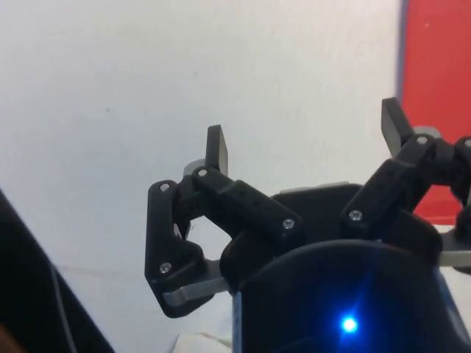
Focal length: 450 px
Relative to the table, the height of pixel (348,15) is 0.0 inches.
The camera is 18.3 inches above the table.
